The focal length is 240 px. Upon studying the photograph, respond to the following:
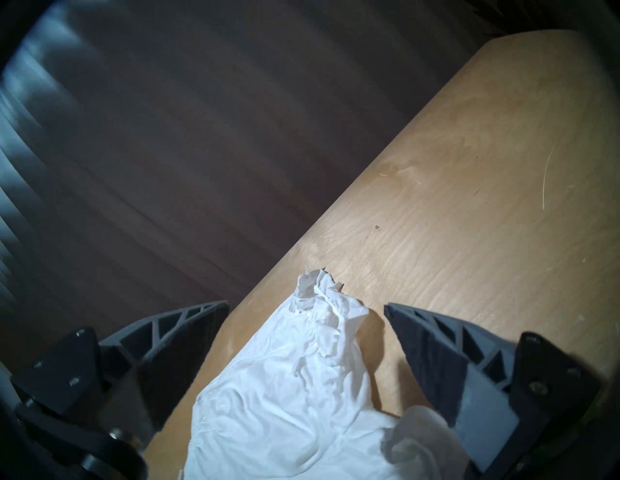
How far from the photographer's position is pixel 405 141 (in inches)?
14.24

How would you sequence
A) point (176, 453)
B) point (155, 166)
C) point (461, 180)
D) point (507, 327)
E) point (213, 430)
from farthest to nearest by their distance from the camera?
point (155, 166), point (176, 453), point (213, 430), point (461, 180), point (507, 327)

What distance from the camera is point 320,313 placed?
24.3 cm

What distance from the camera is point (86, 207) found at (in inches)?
36.71

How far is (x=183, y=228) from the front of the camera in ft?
3.29

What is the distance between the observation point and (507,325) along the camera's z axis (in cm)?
11.4

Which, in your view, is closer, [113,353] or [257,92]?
[113,353]

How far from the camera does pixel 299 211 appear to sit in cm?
100.2

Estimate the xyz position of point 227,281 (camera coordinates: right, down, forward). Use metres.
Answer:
(-0.381, 0.214, 1.123)

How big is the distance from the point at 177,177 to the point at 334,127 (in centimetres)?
65.0

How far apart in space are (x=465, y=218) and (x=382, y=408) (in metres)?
0.16

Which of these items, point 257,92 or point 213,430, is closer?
point 213,430

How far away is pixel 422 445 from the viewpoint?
98 millimetres

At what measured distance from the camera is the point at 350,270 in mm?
274

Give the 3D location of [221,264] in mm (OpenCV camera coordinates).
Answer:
(-397, 126, 1085)

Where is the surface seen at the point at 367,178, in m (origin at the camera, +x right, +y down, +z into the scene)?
(0.102, -0.099, 0.390)

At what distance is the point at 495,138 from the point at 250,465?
0.39 m

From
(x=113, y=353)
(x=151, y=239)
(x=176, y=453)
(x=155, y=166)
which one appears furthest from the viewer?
(x=151, y=239)

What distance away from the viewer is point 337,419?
0.485ft

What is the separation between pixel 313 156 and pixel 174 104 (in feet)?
1.82

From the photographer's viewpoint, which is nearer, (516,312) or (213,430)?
(516,312)

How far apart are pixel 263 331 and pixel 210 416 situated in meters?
0.14

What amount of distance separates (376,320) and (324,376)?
0.06m
